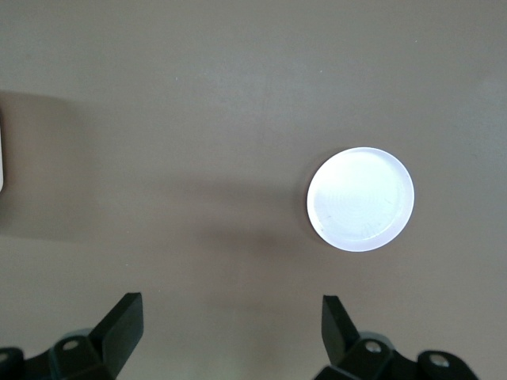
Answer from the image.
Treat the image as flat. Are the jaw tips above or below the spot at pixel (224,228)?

below

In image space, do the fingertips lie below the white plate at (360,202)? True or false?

true

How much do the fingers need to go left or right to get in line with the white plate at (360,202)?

right 200mm

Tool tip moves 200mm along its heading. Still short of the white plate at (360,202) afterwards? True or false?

true

